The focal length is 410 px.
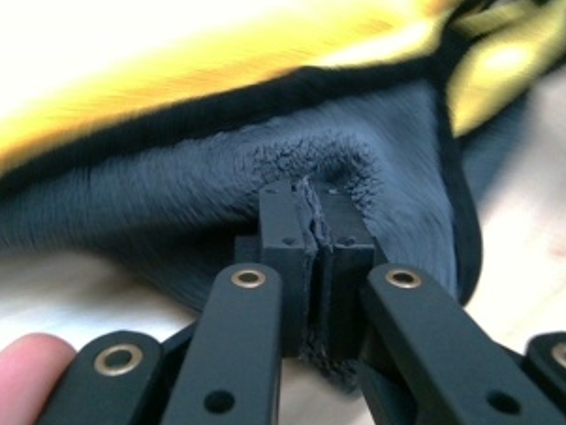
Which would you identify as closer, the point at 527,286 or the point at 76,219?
the point at 76,219

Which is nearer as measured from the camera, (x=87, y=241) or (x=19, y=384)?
(x=19, y=384)

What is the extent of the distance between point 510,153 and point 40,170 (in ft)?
0.60

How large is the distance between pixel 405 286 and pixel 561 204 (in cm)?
14.1

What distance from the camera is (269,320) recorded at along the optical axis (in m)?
0.06

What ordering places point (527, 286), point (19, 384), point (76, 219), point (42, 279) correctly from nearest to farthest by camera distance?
point (19, 384) → point (76, 219) → point (42, 279) → point (527, 286)

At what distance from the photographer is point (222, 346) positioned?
0.188 ft

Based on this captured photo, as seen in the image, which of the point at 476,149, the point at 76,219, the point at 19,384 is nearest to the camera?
the point at 19,384

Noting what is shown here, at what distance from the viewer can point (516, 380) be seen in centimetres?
5.3

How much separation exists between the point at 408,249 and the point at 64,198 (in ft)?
0.28

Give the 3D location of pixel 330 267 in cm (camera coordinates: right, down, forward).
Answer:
(0.9, 1.1, 8.1)

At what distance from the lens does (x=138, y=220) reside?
0.10 metres

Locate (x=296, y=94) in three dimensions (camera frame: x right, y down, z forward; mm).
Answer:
(4, -36, 125)

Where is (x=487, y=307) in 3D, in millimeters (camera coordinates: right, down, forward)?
(69, 32, 141)

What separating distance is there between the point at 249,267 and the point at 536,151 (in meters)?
0.17

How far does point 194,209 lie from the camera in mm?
99

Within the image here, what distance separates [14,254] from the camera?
0.384ft

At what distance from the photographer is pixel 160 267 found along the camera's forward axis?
0.10 metres

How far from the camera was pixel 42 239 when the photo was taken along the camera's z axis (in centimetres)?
9.5

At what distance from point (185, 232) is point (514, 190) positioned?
0.464 ft

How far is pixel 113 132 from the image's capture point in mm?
106

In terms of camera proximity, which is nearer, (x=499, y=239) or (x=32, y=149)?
(x=32, y=149)
